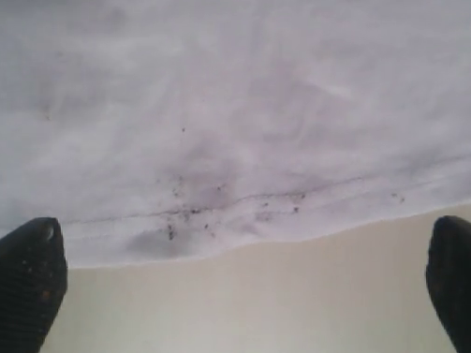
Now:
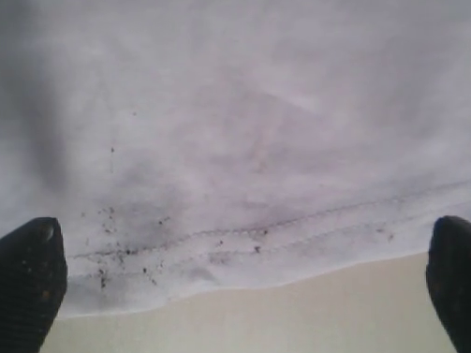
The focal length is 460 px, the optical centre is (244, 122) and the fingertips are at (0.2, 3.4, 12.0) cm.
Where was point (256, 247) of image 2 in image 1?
[295, 208]
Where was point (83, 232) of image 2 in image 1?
[157, 196]
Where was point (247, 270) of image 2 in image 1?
[287, 226]
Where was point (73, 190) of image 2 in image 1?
[150, 162]
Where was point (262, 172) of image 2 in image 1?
[302, 148]
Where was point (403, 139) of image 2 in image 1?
[415, 122]
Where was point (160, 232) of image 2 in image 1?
[218, 196]
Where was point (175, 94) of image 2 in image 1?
[235, 84]
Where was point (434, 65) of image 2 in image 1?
[443, 61]
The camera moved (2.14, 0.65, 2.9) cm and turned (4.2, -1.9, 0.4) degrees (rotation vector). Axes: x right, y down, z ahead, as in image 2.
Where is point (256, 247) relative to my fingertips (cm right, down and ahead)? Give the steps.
Same point in image 1: (295, 208)
Lens distortion: small
Without the rotation = (295, 208) rotated by (-4.2, 1.9, -0.4) degrees = (312, 243)
Shift in x = 312 - 256 = 56 px
Pixels from centre = 312 - 244 = 68 px
Depth = (focal length * move right - pixels from centre * move ahead) / shift = (460 * 2.14 - 68 * 2.9) / 56 = (984.4 - 197.2) / 56 = 787.2 / 56 = 14.1 cm
Right of the camera = (x - centre x) * depth / focal length = (256 - 244) * 14.1 / 460 = 0.4 cm
Down from the camera = (y - centre y) * depth / focal length = (247 - 122) * 14.1 / 460 = 3.8 cm
Offset = (right, down, depth) - fingertips = (0.4, 3.8, 14.1) - (0.2, 3.4, 12.0) = (0.2, 0.4, 2.1) cm
Is that point where the fingertips would close? no
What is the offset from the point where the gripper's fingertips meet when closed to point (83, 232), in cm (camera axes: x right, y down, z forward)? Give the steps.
Same point in image 1: (157, 196)
Lens distortion: small
Without the rotation = (157, 196) rotated by (-4.2, 1.9, -0.4) degrees = (172, 231)
Shift in x = 172 - 83 = 89 px
Pixels from centre = 172 - 244 = -72 px
Depth = (focal length * move right - pixels from centre * move ahead) / shift = (460 * 2.14 - (-72) * 2.9) / 89 = (984.4 - (-208.8)) / 89 = 1193.2 / 89 = 13.4 cm
Right of the camera = (x - centre x) * depth / focal length = (83 - 244) * 13.4 / 460 = -4.7 cm
Down from the camera = (y - centre y) * depth / focal length = (232 - 122) * 13.4 / 460 = 3.2 cm
Offset = (right, down, depth) - fingertips = (-4.7, 3.2, 13.4) - (0.2, 3.4, 12.0) = (-4.9, -0.2, 1.4) cm
Is that point where the fingertips would close? maybe
